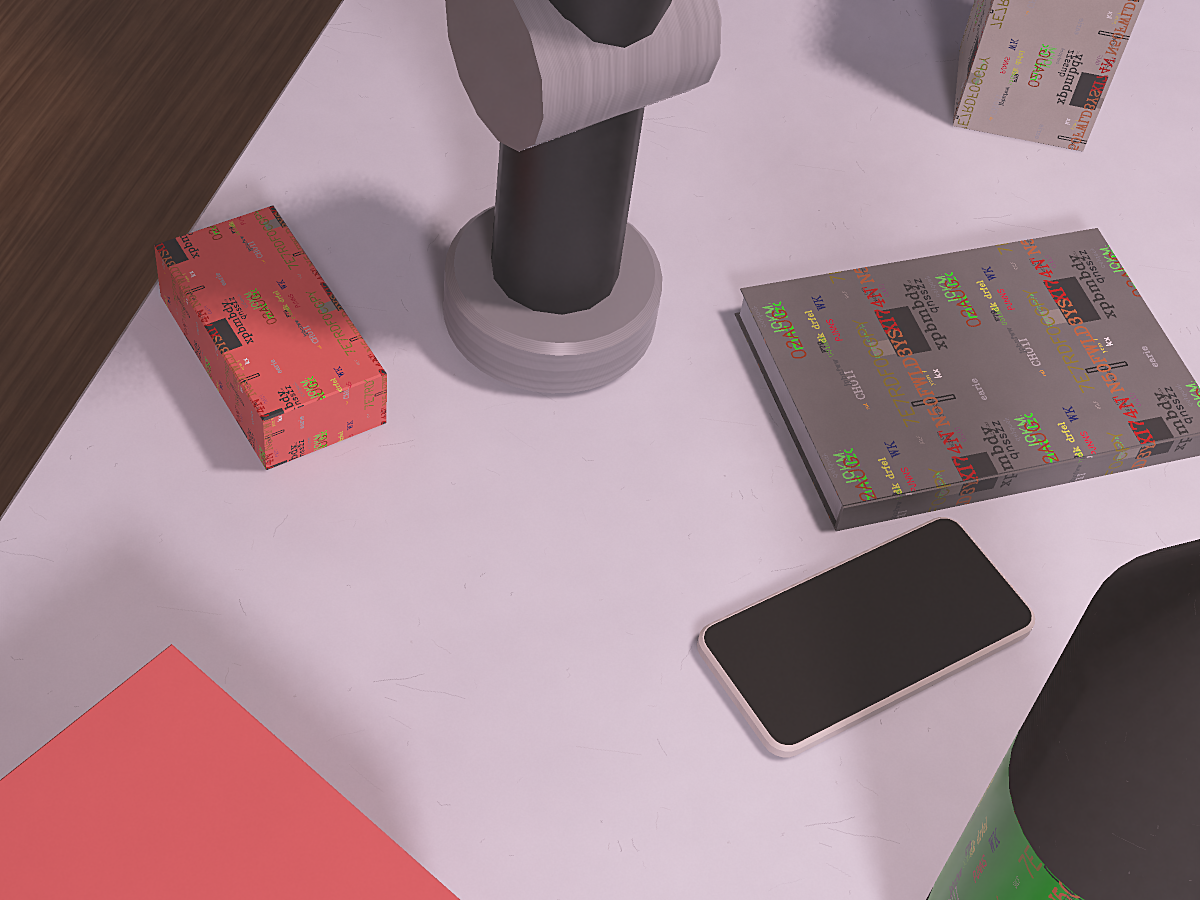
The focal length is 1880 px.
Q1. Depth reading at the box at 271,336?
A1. 83.4 centimetres.

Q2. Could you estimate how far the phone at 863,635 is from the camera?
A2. 80.1 centimetres.

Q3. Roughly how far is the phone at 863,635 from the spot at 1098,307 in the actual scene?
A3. 23.2 centimetres.

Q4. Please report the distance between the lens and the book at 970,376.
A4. 88.4 centimetres.

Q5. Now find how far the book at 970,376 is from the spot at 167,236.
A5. 145.5 centimetres.

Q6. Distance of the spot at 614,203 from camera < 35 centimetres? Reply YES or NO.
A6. NO.

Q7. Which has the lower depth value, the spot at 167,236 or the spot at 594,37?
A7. The spot at 594,37.

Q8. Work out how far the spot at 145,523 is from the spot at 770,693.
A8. 27.8 centimetres.

